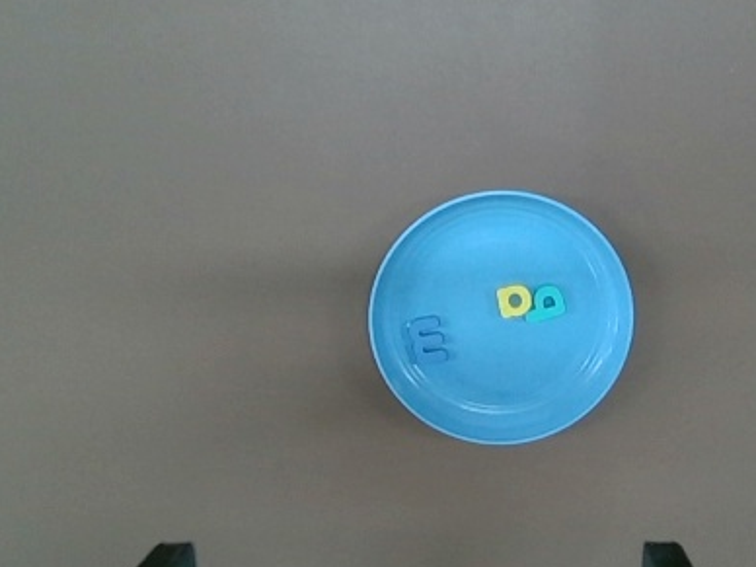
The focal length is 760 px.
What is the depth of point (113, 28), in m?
0.535
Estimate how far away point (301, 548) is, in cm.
63.1
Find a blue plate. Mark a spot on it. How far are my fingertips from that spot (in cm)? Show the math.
Where the fingertips would meet: pixel (422, 559), depth ≈ 16.4 cm
Blue plate: pixel (499, 304), depth ≈ 57.9 cm
Forward = object depth - fingertip depth = 57.9 - 16.4 = 41.5 cm
Right of the fingertips ≈ 3.3 cm
Down from the fingertips ≈ -3.8 cm
Total distance = √(forward² + right² + down²) = √(41.5² + 3.3² + (-3.8)²) = 41.8 cm
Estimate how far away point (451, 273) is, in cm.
57.7
